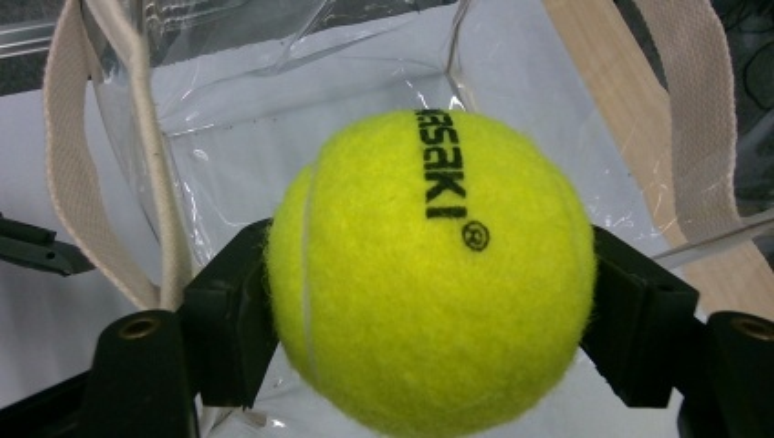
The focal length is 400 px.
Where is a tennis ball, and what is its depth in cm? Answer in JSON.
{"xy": [431, 249], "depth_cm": 6.1}
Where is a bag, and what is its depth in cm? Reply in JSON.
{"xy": [232, 79], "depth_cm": 31.1}
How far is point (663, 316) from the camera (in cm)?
6.8
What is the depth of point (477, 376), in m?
0.061
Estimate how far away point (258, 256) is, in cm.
8.0
